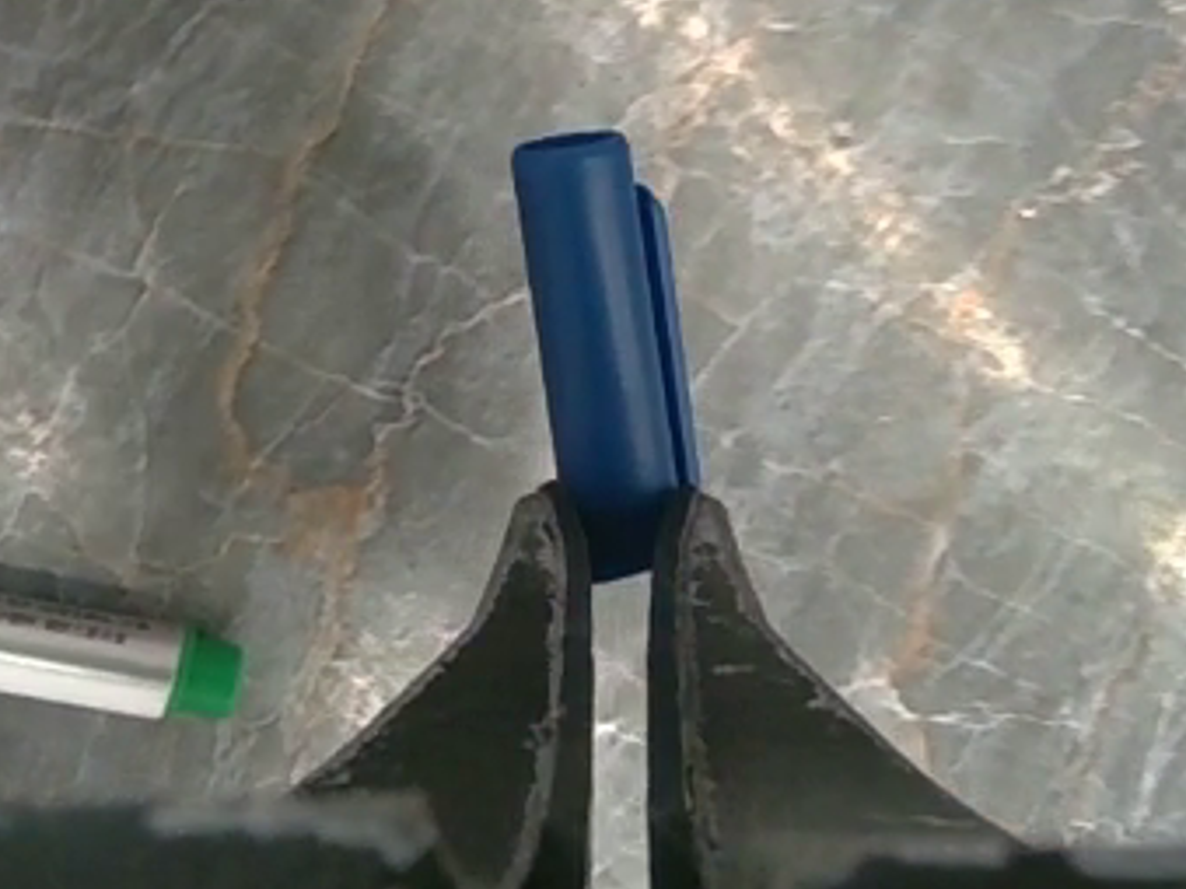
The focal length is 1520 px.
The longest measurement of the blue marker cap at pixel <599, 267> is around 4 centimetres.
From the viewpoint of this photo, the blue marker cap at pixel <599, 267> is 14 centimetres away.
